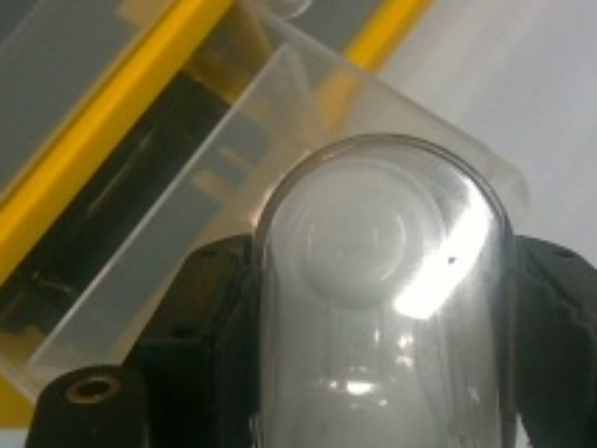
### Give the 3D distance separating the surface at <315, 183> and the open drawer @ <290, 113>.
About 101 mm.

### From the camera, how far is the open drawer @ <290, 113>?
About 186 mm from the camera.

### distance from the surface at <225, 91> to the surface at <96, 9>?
That's roughly 99 mm.

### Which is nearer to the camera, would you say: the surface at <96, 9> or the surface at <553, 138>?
Looks like the surface at <96, 9>.

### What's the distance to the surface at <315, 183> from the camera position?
It's roughly 89 mm from the lens.

